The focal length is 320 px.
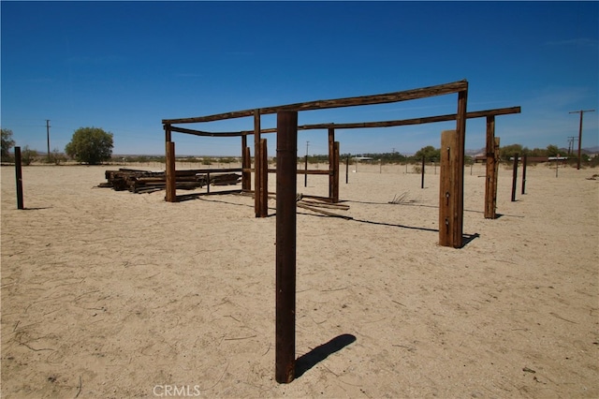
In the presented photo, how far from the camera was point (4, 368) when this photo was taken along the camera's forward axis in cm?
240

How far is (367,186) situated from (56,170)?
2911 cm

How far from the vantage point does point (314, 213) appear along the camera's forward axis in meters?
9.43

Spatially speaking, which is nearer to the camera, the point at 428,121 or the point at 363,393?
the point at 363,393

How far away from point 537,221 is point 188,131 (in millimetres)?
10832

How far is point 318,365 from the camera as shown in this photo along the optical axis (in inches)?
96.7

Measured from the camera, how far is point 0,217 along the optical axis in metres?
7.71

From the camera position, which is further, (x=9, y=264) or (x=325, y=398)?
(x=9, y=264)

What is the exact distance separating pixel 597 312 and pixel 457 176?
2.79m

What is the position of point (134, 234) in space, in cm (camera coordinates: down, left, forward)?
(70, 332, 636)

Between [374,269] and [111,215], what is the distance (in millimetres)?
7053

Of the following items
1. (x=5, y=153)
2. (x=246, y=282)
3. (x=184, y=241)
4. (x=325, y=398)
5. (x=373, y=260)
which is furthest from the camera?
(x=5, y=153)

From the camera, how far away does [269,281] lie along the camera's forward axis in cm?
411

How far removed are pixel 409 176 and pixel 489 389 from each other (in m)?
26.8

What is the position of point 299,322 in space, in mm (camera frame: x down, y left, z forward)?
(1209, 5, 3109)

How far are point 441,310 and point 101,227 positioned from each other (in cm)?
688

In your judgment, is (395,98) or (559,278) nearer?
(559,278)

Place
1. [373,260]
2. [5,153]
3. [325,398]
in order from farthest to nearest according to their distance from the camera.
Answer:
[5,153], [373,260], [325,398]

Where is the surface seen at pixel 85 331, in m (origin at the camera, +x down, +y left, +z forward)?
(1.20, 1.95, 2.88)

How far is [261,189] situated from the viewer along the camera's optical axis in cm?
865

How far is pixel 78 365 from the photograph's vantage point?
2.44 metres

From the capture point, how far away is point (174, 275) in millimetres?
4238

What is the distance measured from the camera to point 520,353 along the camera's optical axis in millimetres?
2633
